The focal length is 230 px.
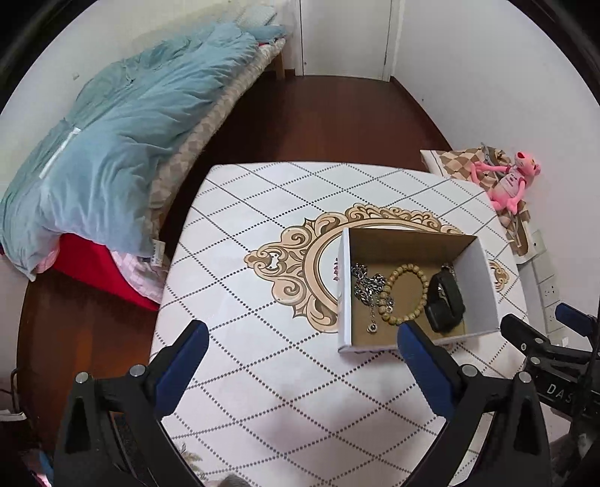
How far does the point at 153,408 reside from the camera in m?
0.053

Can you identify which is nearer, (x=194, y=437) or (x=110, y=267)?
(x=194, y=437)

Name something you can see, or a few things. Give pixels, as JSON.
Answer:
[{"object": "blue quilt", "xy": [113, 150]}, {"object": "bead bracelet", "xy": [407, 294]}]

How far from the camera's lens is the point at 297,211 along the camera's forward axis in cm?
33.7

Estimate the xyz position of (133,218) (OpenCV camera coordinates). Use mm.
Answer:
(-269, -58, 294)

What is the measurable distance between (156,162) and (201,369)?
382mm

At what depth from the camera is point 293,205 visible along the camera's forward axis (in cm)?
34.4

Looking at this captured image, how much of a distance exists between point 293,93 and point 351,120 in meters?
0.626

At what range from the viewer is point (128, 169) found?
28.6cm

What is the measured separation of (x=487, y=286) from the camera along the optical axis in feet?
0.665

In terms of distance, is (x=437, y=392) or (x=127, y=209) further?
(x=127, y=209)

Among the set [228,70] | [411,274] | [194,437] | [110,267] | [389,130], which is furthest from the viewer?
[389,130]

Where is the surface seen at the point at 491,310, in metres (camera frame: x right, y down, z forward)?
(0.214, 0.063, 0.189)

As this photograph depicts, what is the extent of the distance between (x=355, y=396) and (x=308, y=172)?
344 millimetres

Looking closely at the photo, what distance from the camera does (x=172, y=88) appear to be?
40.9cm

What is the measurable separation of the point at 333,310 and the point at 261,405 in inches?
5.56

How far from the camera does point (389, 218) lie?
0.327m

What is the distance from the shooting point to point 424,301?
0.259m
